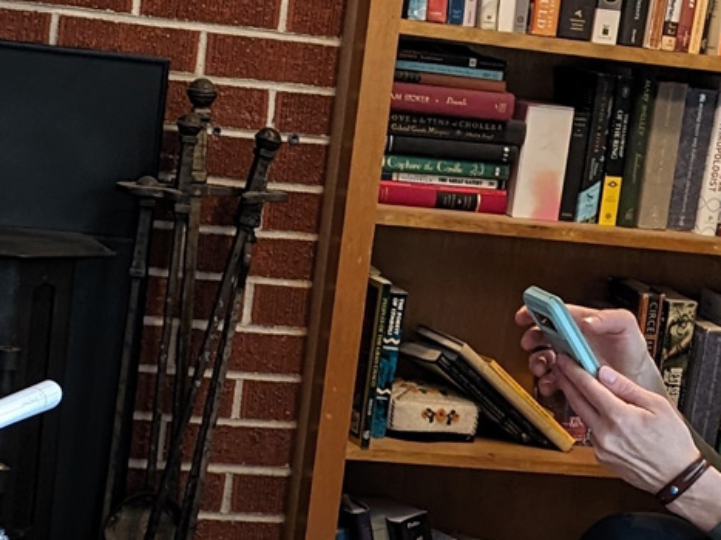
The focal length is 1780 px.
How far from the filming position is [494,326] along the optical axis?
2.91 metres

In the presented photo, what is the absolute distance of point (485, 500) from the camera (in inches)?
116

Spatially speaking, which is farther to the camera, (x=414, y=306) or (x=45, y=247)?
(x=414, y=306)

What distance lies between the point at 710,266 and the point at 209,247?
3.03ft

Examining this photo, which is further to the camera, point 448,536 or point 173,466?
point 448,536

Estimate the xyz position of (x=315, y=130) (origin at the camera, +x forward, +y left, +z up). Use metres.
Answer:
(2.52, 0.06, 0.20)

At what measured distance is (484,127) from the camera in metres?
2.65

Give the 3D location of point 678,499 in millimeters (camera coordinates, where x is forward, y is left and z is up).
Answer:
(1597, -281, -203)

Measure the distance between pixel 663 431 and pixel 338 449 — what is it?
97 centimetres

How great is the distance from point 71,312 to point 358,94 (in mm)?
495

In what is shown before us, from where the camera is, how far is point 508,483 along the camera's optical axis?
116 inches

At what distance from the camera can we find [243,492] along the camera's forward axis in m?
2.57

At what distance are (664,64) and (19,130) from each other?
0.94m

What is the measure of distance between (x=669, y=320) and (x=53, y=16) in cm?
108

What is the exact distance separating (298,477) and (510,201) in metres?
0.53

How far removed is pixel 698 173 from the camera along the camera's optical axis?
109 inches

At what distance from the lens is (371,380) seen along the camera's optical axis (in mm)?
2612

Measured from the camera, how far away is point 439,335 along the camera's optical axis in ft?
9.07

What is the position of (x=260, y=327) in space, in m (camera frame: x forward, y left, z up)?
(2.54, 0.14, -0.08)

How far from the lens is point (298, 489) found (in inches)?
101
